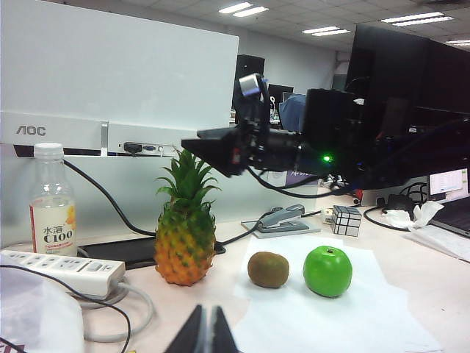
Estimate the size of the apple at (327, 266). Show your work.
Real span ≈ 8.0 cm
Endpoints: (323, 295), (331, 246)
Span in the image = √((331 - 323)² + (295 - 246)²) = 50 px
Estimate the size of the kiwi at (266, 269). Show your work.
Real span ≈ 6.9 cm
Endpoints: (247, 264), (288, 275)
Span in the image = √((288 - 247)² + (275 - 264)²) = 42 px
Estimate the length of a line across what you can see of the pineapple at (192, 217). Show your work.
Real span ≈ 8.7 cm
Endpoints: (159, 216), (213, 219)
Span in the image = √((213 - 159)² + (219 - 216)²) = 54 px
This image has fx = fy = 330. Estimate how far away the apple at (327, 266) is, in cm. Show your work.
Distance from the camera = focal length × real span / span in the image = 330 × 8.0 / 50 = 52.8 cm
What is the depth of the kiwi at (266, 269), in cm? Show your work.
Distance from the camera = focal length × real span / span in the image = 330 × 6.9 / 42 = 54.2 cm
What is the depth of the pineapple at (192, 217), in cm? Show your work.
Distance from the camera = focal length × real span / span in the image = 330 × 8.7 / 54 = 53.2 cm
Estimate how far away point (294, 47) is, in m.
6.66
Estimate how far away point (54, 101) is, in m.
0.77
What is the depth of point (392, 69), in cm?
118.9
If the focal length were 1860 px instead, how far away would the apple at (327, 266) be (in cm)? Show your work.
Distance from the camera = focal length × real span / span in the image = 1860 × 8.0 / 50 = 297.6 cm
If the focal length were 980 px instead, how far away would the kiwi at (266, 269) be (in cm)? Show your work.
Distance from the camera = focal length × real span / span in the image = 980 × 6.9 / 42 = 161.0 cm
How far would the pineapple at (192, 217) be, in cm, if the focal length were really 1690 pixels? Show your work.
Distance from the camera = focal length × real span / span in the image = 1690 × 8.7 / 54 = 272.3 cm
